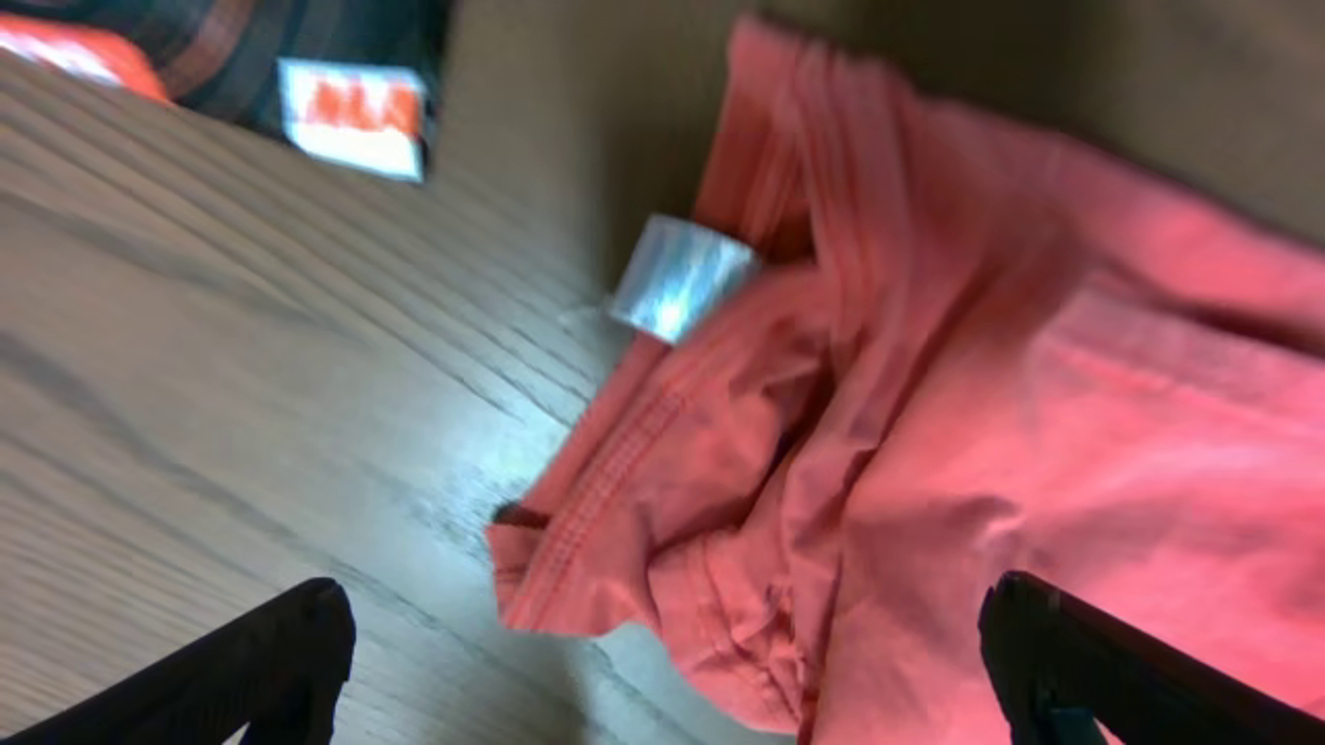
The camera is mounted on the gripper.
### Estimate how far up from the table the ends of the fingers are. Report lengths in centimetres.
10.6 cm

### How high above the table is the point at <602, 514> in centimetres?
2.0 cm

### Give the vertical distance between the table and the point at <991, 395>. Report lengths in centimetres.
1.8 cm

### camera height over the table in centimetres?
19.2 cm

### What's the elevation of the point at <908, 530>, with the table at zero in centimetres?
2.1 cm

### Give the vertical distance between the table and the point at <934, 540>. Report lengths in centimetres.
2.1 cm

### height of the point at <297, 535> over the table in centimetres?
0.0 cm

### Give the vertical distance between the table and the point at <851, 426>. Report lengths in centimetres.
2.3 cm

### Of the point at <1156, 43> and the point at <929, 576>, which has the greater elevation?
the point at <929, 576>

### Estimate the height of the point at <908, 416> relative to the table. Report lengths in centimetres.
1.8 cm

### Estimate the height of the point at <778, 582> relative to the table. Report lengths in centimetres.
2.0 cm

